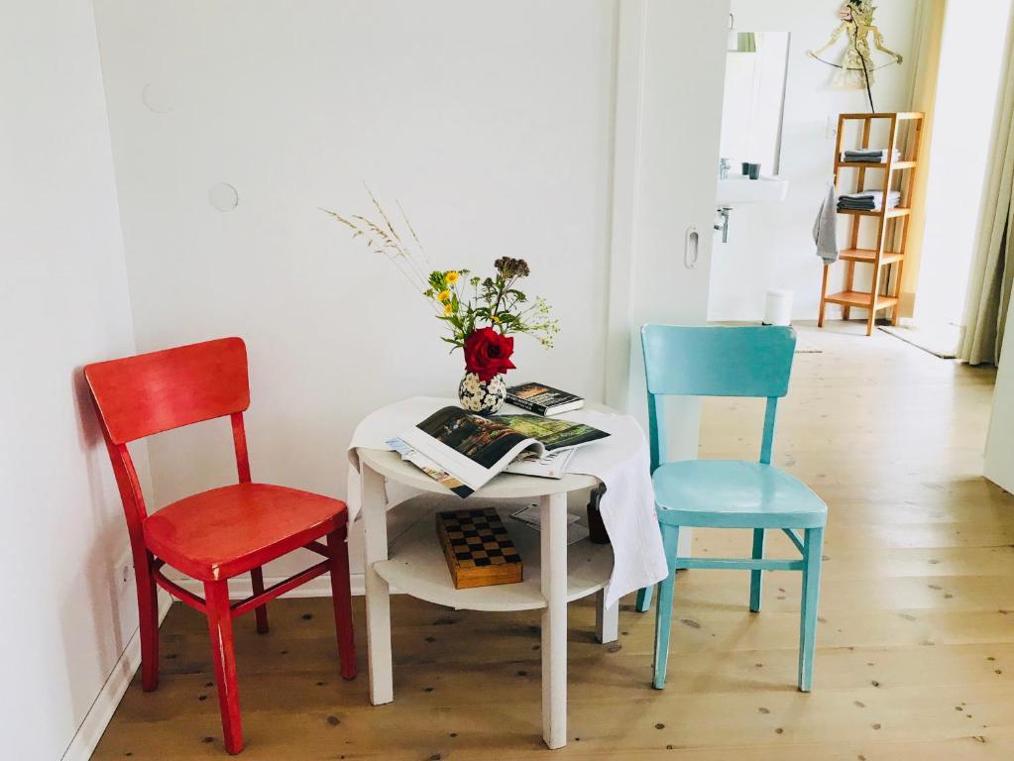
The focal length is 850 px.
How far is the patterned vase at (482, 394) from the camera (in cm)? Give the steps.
Endpoints: (457, 394), (506, 394)
Real size ≈ 11.8 cm
Size in pixels = 506 − 457 = 49 px
Distance = focal length × real size / size in pixels = 850 × 11.8 / 49 = 204.7 cm
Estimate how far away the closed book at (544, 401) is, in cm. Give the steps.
Endpoints: (507, 387), (577, 409)
Real size ≈ 18.7 cm
Size in pixels = √((577 − 507)² + (409 − 387)²) = 73 px
Distance = focal length × real size / size in pixels = 850 × 18.7 / 73 = 217.7 cm
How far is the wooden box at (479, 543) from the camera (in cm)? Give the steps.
Endpoints: (441, 548), (516, 549)
Real size ≈ 17.5 cm
Size in pixels = √((516 − 441)² + (549 − 548)²) = 75 px
Distance = focal length × real size / size in pixels = 850 × 17.5 / 75 = 198.3 cm
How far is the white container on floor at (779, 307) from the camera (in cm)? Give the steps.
Endpoints: (777, 289), (777, 326)
Real size ≈ 24.5 cm
Size in pixels = 326 − 289 = 37 px
Distance = focal length × real size / size in pixels = 850 × 24.5 / 37 = 562.8 cm
